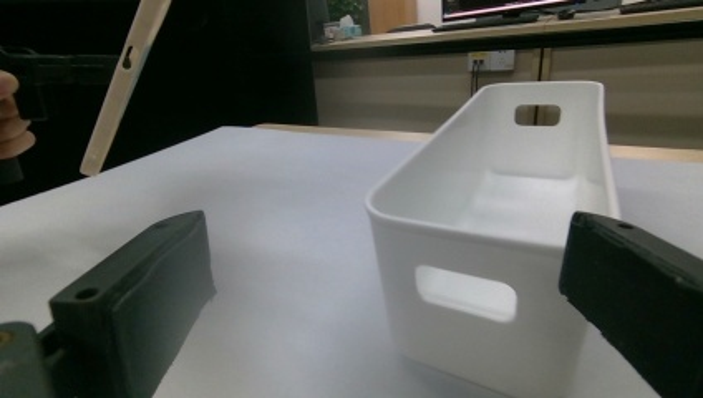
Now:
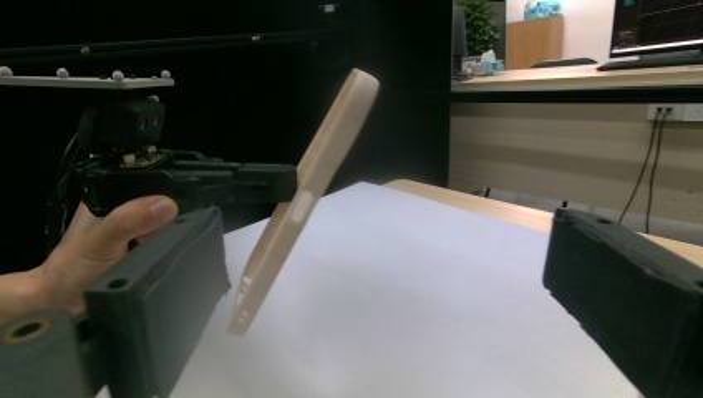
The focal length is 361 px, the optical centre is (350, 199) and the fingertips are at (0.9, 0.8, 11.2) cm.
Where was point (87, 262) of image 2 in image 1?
out of view
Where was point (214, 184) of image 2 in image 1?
[52, 64]
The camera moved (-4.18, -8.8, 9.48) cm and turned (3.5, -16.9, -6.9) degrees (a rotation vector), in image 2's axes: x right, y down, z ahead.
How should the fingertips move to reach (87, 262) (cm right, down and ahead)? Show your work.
Same point in image 1: out of view, so can't triangulate
Depth by eye ≈ 22.8 cm
Right of the camera ≈ -16.8 cm
Down from the camera ≈ 4.1 cm
From the fingertips = (right, down, depth) - fingertips = (-16.8, 4.1, 22.8) - (0.9, 0.8, 11.2) = (-17.7, 3.3, 11.6) cm
Between the fingers? no
